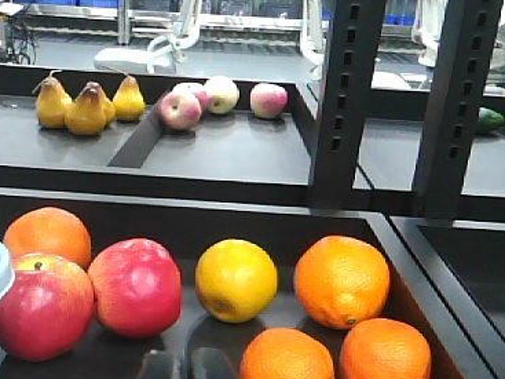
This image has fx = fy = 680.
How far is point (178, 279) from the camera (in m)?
0.629
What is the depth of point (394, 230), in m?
0.796
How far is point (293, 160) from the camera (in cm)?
122.2
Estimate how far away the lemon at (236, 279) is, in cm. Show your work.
Actual size ~ 8.4 cm
Edge pixels: (236, 239), (236, 323)
Size in pixels = 323 - 239 = 84 px
Distance = focal length * actual size / size in pixels = 680 * 8.4 / 84 = 68.0 cm
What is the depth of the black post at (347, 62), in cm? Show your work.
Actual size ~ 5.5 cm
Edge pixels: (325, 59), (374, 67)
Size in pixels = sqrt((374 - 325)**2 + (67 - 59)**2) = 50 px
Distance = focal length * actual size / size in pixels = 680 * 5.5 / 50 = 74.8 cm
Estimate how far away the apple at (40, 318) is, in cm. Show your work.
Actual size ~ 9.2 cm
Edge pixels: (24, 359), (65, 258)
Size in pixels = sqrt((65 - 24)**2 + (359 - 258)**2) = 109 px
Distance = focal length * actual size / size in pixels = 680 * 9.2 / 109 = 57.4 cm
